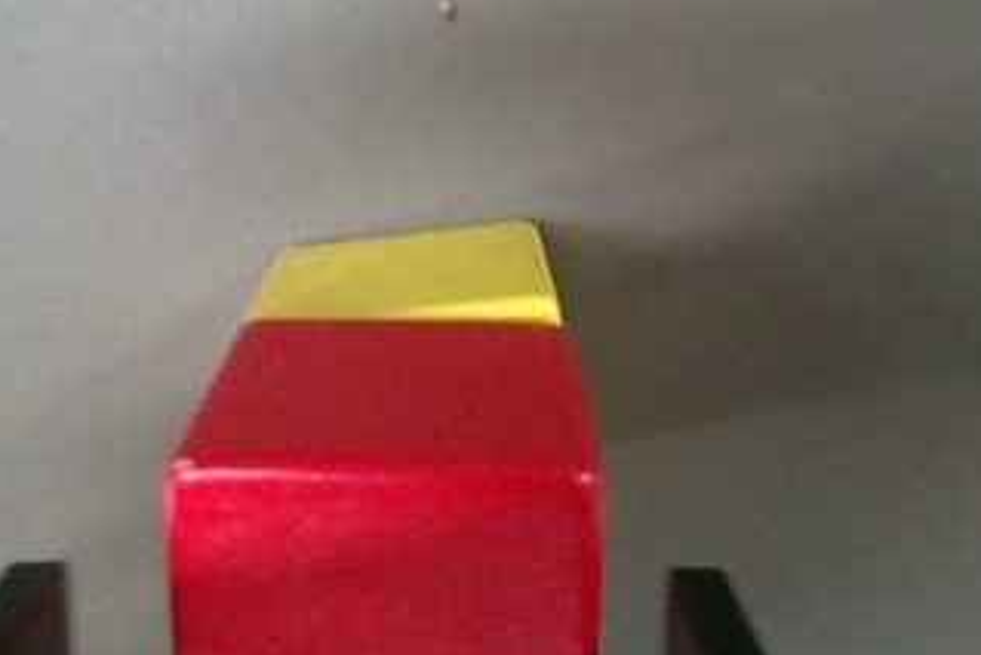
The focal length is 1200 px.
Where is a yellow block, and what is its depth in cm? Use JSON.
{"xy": [410, 281], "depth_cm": 20.1}
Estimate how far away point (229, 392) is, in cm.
15.3
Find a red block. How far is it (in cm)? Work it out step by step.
Location: (389, 607)
Endpoints: (169, 575), (597, 579)
Size in the image = sqrt((597 - 169)**2 + (579 - 575)**2) = 428 px
Physical size ~ 4.8 cm
Distance from the camera = focal length * physical size / size in the image = 1200 * 4.8 / 428 = 13.5 cm
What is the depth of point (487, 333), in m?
0.17
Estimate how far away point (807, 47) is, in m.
0.22
